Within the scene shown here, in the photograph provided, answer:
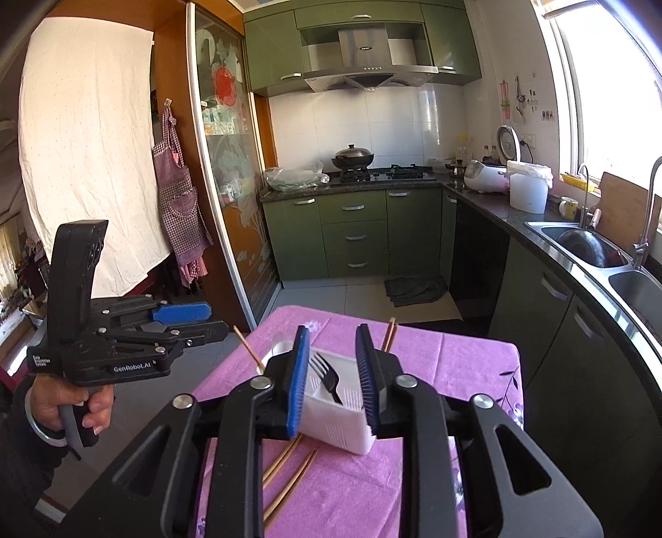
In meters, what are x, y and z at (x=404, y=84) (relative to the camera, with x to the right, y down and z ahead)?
(0.635, -1.576, 1.634)

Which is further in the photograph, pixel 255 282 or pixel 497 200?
pixel 255 282

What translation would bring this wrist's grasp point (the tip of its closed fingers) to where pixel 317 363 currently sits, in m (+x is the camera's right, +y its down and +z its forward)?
(-0.015, 0.074, 0.170)

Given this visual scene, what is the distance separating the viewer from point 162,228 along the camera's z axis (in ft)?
3.847

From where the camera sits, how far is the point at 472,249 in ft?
3.894

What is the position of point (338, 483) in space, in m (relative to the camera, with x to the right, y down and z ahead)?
(0.013, 0.291, 0.264)

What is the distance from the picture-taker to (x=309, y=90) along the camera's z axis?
5.762 feet

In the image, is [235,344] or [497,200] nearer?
[497,200]

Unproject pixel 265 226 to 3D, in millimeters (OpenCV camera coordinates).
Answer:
(-477, -350, 1870)

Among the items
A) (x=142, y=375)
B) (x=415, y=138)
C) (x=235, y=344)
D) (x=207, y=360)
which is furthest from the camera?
(x=415, y=138)

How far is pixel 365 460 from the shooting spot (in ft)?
0.955

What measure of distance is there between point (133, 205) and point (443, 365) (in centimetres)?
136.8

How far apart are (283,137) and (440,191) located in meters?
1.387

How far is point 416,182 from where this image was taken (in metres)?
1.577

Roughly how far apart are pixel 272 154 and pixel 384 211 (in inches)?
43.68

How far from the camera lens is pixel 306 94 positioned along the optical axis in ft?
5.850

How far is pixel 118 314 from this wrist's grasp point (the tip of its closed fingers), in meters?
0.186

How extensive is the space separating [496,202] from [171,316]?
1349 mm

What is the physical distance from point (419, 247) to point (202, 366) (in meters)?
1.724

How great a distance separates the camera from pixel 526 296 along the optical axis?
69.4 centimetres

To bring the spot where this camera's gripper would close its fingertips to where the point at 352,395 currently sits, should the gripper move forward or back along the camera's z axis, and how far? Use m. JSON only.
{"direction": "forward", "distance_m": 0.160}

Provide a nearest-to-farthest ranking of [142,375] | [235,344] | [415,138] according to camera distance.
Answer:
[142,375] < [235,344] < [415,138]

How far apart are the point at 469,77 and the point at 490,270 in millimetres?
1519

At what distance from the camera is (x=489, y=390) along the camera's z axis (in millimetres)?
347

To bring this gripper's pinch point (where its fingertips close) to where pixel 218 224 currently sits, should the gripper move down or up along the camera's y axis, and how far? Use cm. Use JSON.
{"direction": "up", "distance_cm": 28.9}

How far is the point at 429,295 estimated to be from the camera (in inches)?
69.62

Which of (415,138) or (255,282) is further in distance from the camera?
(415,138)
